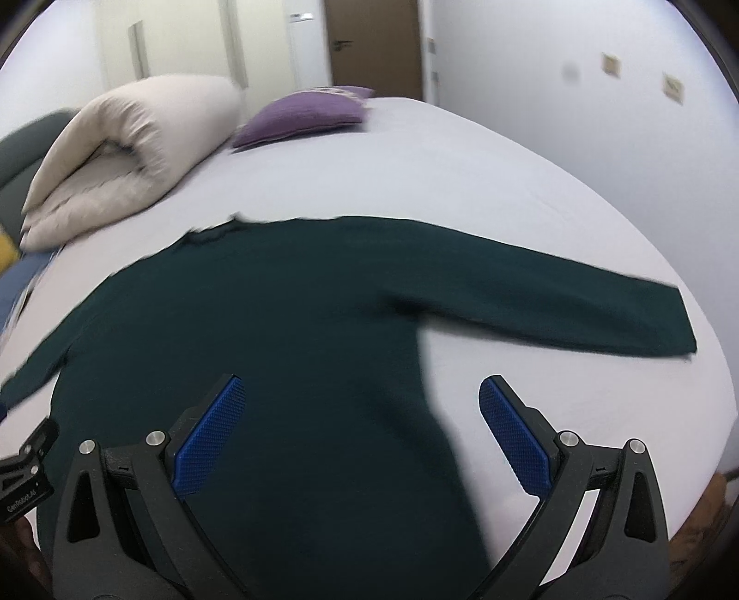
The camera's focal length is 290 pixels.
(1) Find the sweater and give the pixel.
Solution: 255,323
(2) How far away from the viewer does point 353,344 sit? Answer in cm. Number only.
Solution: 22.2
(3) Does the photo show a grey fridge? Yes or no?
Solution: No.
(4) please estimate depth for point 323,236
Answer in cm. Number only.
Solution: 33.3
